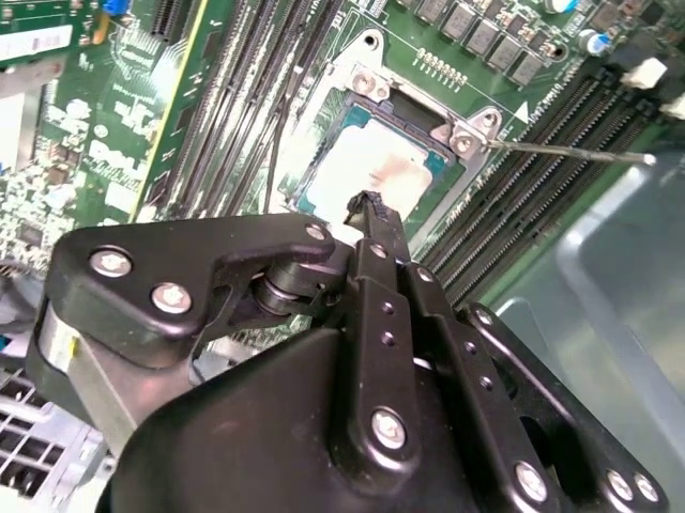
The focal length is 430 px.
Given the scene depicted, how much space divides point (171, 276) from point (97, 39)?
0.413 feet

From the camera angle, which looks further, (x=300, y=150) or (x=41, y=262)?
(x=41, y=262)

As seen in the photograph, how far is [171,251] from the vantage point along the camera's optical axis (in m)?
0.083

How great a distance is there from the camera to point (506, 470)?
0.217ft

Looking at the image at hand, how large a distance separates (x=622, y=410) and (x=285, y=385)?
4.84 inches

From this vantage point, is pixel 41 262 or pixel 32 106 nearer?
pixel 32 106

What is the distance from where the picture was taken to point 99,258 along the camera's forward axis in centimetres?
7.1

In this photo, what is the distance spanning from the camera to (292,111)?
17.2 centimetres

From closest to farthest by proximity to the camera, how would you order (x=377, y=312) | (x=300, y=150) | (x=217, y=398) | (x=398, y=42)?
(x=217, y=398) < (x=377, y=312) < (x=398, y=42) < (x=300, y=150)

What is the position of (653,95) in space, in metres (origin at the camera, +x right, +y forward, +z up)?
(0.111, 0.149, 0.056)

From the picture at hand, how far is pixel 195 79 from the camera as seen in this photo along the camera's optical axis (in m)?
0.150

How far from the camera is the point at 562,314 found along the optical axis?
0.177 meters

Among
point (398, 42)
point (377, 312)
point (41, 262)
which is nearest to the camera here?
point (377, 312)

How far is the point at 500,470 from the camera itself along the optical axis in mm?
66

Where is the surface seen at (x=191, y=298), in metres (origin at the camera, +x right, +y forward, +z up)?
(-0.026, 0.075, -0.008)

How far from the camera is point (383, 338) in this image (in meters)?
0.086

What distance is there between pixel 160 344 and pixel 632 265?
0.167 metres

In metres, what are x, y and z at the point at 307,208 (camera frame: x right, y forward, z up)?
(-0.015, 0.191, 0.020)

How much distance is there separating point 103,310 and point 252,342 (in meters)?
0.185

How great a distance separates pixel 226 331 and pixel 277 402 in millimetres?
44

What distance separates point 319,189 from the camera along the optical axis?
0.600 feet

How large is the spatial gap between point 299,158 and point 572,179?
0.385 ft

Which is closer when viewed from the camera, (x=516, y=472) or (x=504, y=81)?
(x=516, y=472)
